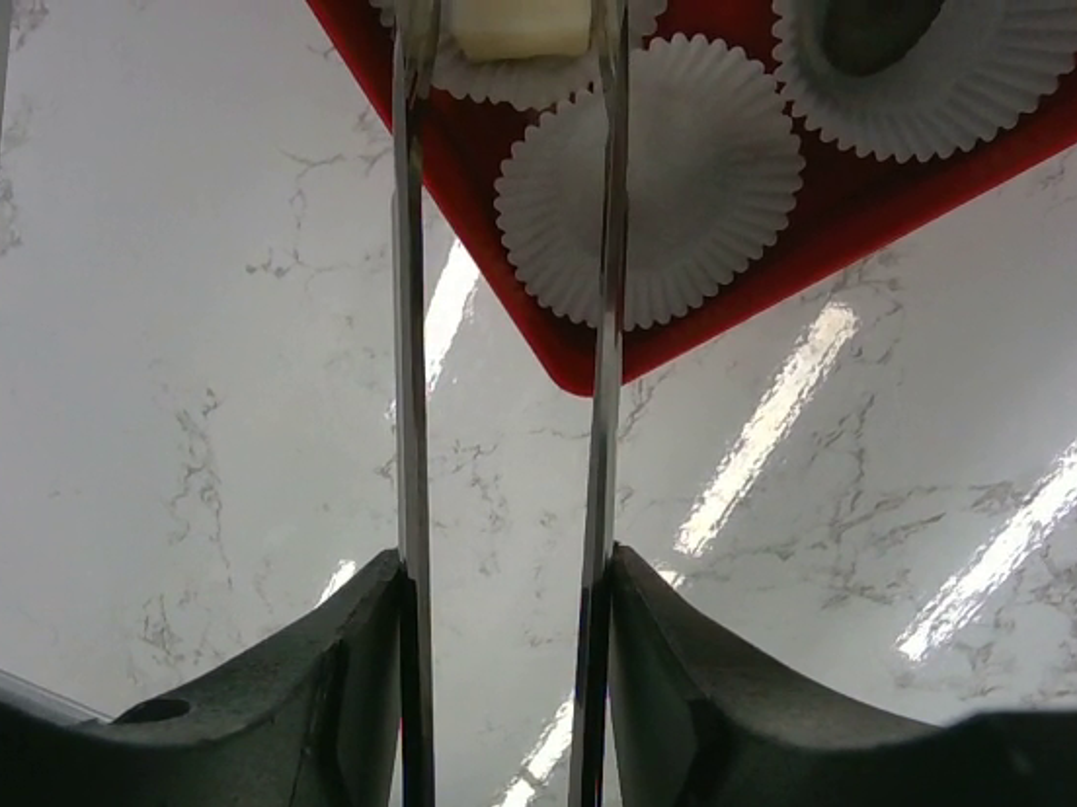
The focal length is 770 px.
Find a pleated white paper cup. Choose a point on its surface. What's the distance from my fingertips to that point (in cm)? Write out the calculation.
Where the fingertips would meet: at (504, 566), depth ≈ 14.9 cm
Pleated white paper cup: at (980, 69), depth ≈ 18.3 cm
Ahead = object depth − fingertip depth = 18.3 − 14.9 = 3.4 cm
Right of the fingertips ≈ 11.5 cm
Down from the fingertips ≈ -11.6 cm
Straight-line distance = √(ahead² + right² + down²) = √(3.4² + 11.5² + (-11.6)²) = 16.7 cm
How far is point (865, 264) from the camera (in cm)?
23.2
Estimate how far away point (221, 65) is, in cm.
23.2
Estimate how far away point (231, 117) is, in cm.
23.8
